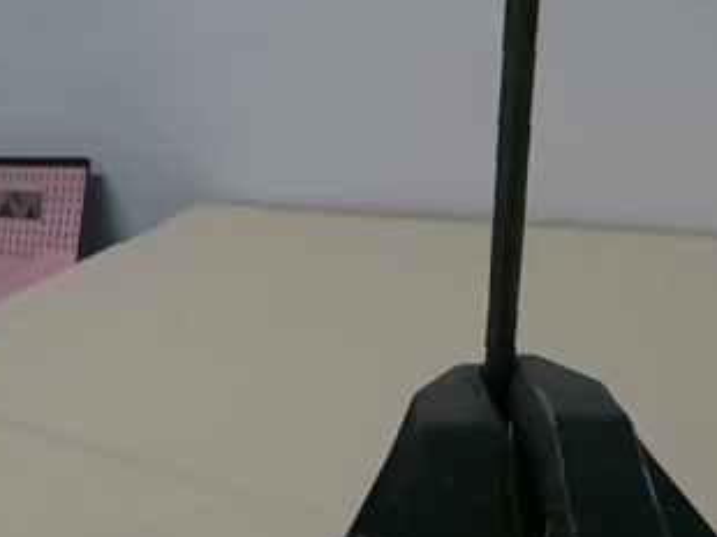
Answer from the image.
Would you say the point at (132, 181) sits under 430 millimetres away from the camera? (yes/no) No.
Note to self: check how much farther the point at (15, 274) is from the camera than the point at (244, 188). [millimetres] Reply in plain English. The depth offset of the point at (15, 274) relative to the point at (244, 188) is 140 millimetres.
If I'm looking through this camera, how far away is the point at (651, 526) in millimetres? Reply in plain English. Looking through the camera, the point at (651, 526) is about 66 millimetres away.
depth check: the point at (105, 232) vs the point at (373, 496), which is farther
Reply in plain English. Between the point at (105, 232) and the point at (373, 496), the one lying at greater depth is the point at (105, 232).
